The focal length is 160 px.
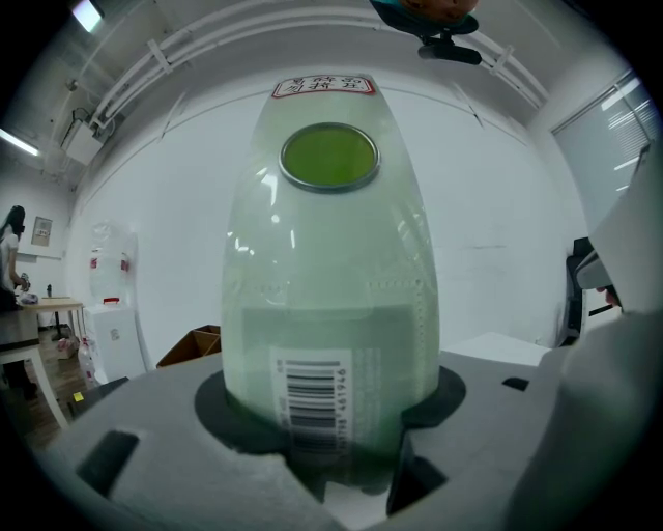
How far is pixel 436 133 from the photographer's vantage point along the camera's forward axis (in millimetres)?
638

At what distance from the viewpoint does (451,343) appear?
0.551m

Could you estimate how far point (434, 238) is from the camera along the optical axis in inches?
23.23

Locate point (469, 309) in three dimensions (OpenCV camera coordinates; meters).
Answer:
(0.633, 0.206, 0.568)

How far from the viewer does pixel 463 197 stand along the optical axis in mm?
608

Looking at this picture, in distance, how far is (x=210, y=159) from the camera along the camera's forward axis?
0.601 meters

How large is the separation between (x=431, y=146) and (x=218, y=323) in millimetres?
1329

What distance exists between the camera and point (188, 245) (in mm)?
569

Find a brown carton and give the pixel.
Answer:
(192, 341)

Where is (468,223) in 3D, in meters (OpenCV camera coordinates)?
(0.657, -0.199, 0.598)

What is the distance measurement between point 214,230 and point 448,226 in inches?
40.25

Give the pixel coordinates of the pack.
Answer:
[330, 290]

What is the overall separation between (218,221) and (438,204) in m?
0.979

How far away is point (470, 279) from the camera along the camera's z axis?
57.8cm

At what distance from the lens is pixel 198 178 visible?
0.592m

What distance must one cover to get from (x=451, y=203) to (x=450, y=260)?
10.83 inches
